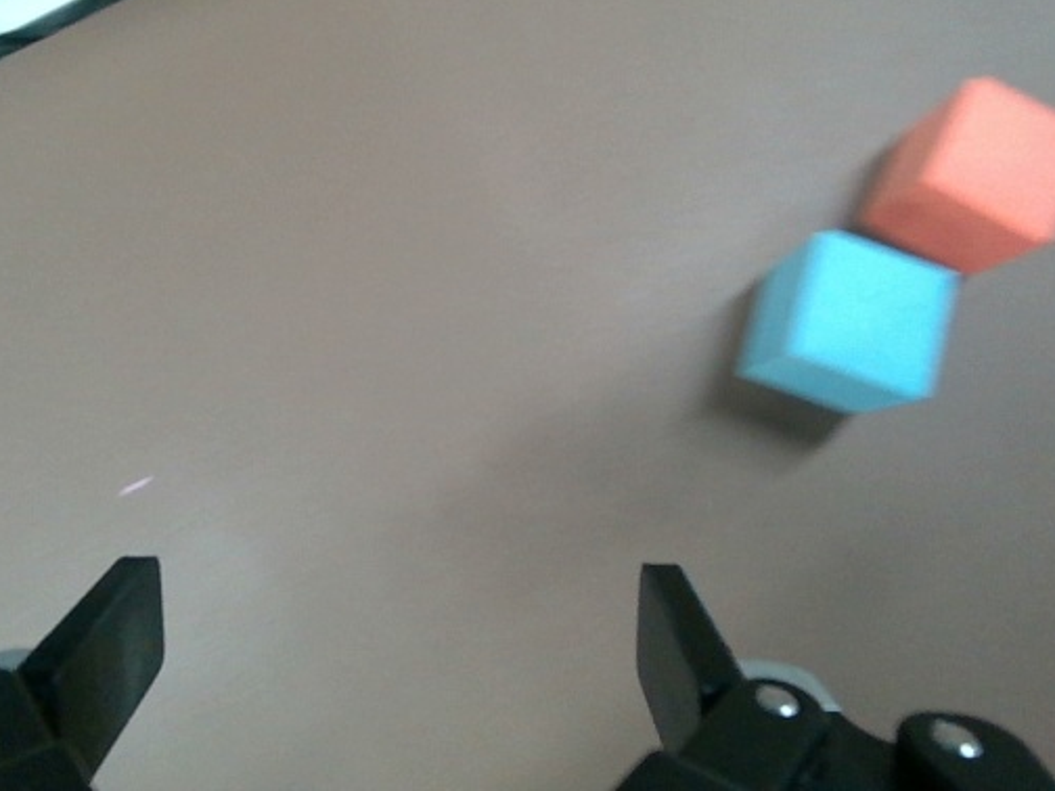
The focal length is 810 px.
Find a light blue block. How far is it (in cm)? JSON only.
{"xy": [848, 329], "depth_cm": 34.7}
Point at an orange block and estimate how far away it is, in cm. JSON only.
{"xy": [978, 185], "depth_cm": 36.6}
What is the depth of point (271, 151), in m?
0.426
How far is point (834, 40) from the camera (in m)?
0.448
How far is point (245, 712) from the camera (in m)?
0.362
